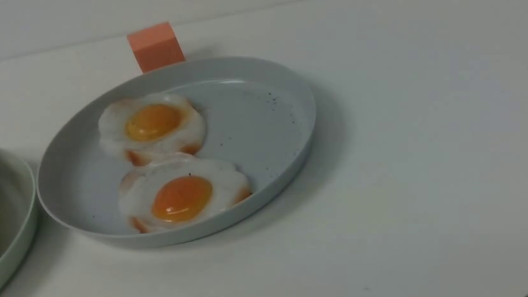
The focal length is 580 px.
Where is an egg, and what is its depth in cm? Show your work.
Pixel: (151, 126)
Edge pixels: (99, 139), (202, 118)
Size in pixels = sqrt((202 - 99)^2 + (139 - 118)^2) = 105 px
True size: about 7.4 cm
Distance = focal length * true size / size in pixels = 580 * 7.4 / 105 = 40.9 cm
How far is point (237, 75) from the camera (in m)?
0.449
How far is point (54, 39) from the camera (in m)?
0.556
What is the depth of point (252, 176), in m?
0.368
